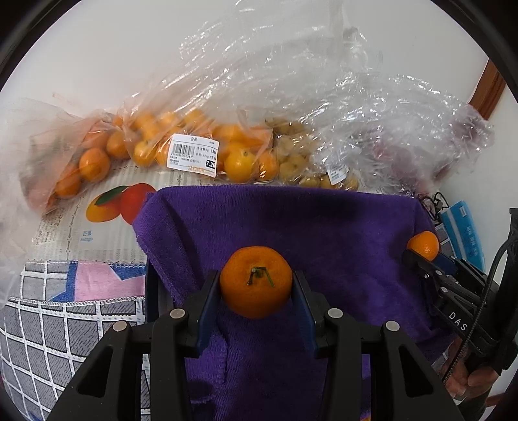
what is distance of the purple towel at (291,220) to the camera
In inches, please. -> 7.0 in
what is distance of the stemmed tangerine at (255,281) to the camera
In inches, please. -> 3.6 in
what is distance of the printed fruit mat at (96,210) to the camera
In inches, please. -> 6.1 in
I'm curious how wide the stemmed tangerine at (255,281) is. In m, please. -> 0.038 m
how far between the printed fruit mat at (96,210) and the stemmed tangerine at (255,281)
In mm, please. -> 177 mm
